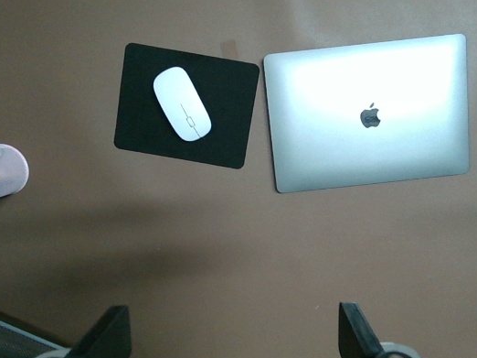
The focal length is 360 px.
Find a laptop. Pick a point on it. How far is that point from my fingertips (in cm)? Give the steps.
Where the fingertips would meet: at (236, 312), depth ≈ 16.4 cm
Laptop: at (364, 113), depth ≈ 53.8 cm
Forward = object depth - fingertip depth = 53.8 - 16.4 = 37.4 cm
Right of the fingertips ≈ 17.1 cm
Down from the fingertips ≈ -15.9 cm
Straight-line distance = √(forward² + right² + down²) = √(37.4² + 17.1² + (-15.9)²) = 44.1 cm
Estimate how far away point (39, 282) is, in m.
0.590
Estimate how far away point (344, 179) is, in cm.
55.4
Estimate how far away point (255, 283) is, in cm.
58.5
